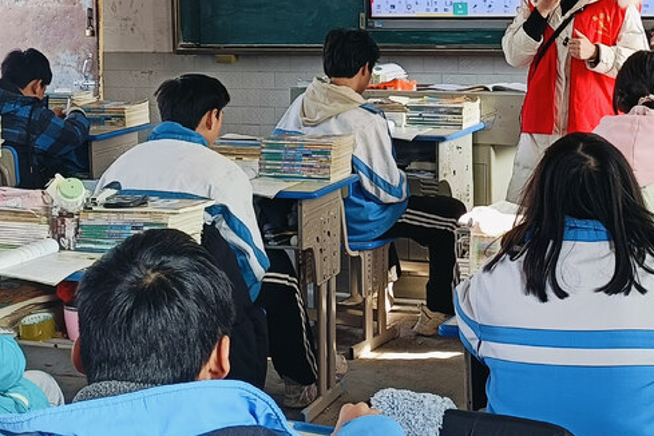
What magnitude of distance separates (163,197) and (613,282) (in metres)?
1.82

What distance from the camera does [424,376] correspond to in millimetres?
5218

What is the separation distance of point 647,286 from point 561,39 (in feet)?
8.44

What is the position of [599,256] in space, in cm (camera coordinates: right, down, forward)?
(48, 7, 261)

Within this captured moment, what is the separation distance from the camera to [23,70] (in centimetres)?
583

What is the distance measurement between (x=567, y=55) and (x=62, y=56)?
4152mm

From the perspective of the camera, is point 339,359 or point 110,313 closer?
point 110,313

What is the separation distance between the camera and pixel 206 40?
8279 mm

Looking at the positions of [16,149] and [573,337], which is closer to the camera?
[573,337]

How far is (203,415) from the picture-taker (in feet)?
4.78

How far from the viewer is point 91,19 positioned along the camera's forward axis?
327 inches

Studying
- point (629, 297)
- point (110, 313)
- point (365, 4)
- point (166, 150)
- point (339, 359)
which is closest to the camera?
point (110, 313)

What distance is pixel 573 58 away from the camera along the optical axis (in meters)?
5.06

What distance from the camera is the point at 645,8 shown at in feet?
23.9

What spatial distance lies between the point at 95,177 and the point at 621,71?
9.40 feet

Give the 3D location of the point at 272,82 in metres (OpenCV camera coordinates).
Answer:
(-0.31, -0.77, 8.25)

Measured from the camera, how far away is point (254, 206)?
480 centimetres

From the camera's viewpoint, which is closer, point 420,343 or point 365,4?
point 420,343

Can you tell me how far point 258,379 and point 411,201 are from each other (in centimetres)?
172

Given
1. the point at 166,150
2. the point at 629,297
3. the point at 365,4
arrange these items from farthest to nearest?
the point at 365,4
the point at 166,150
the point at 629,297

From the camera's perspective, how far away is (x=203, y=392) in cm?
146

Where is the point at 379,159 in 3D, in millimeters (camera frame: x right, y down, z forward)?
(186, -210, 5261)

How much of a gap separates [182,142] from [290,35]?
3.94 m
